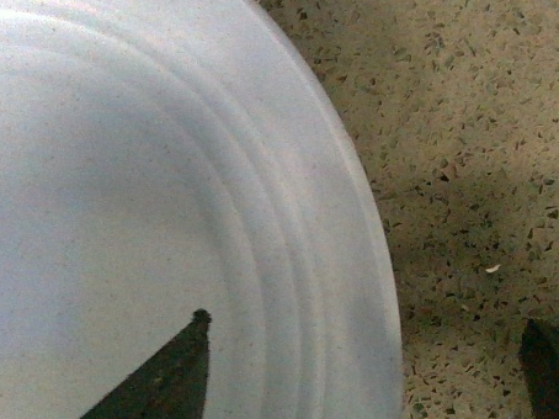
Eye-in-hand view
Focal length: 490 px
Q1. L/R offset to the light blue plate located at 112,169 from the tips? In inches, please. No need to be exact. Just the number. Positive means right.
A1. -2

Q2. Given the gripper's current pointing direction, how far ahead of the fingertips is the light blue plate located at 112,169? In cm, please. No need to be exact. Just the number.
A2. 3

